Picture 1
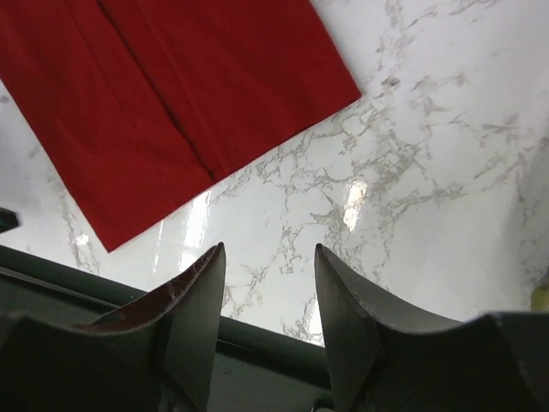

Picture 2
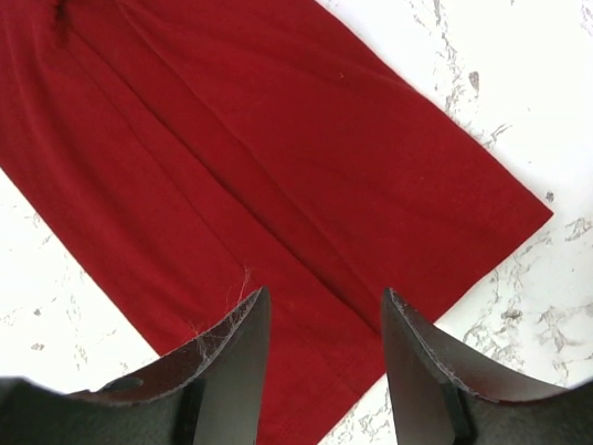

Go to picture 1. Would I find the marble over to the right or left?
right
